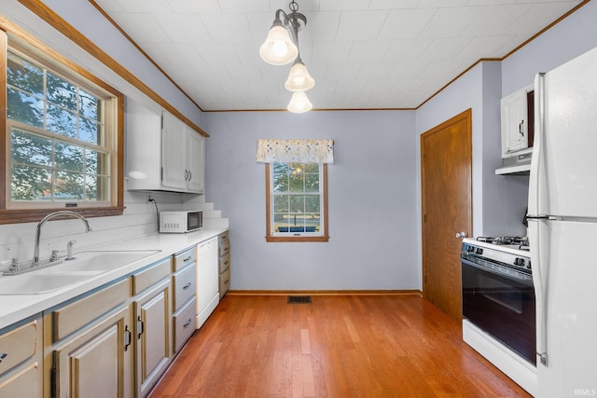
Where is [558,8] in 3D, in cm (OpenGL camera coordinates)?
(176, 129, -182)

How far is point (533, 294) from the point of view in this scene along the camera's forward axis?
168 centimetres

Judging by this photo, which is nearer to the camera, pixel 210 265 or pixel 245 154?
pixel 210 265

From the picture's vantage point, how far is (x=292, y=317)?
2.98 metres

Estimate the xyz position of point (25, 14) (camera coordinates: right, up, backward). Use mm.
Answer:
(-1387, 939, -1367)

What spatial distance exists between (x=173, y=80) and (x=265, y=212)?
74.8 inches

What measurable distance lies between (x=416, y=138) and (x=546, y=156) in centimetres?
246

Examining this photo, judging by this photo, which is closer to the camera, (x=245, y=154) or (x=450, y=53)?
(x=450, y=53)

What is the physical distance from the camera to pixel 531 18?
6.32 ft

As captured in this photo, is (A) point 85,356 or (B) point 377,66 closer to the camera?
(A) point 85,356

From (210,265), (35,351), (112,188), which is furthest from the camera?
(210,265)

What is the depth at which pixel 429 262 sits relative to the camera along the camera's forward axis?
341 centimetres

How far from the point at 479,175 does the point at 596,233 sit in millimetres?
1446

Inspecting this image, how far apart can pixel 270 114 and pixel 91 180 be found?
2.28 m

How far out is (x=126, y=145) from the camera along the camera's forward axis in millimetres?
2535

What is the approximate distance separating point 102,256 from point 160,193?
1.32 m

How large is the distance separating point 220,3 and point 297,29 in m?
0.52

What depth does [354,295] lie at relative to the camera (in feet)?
12.1

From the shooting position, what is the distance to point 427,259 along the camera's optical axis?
346 centimetres

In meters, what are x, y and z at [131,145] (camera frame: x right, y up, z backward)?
(-1.59, 0.50, -2.55)

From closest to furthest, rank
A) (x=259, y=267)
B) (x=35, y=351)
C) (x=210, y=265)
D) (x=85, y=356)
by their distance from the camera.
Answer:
(x=35, y=351) < (x=85, y=356) < (x=210, y=265) < (x=259, y=267)

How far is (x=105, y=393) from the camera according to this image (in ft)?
4.44

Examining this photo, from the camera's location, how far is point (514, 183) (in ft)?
7.97
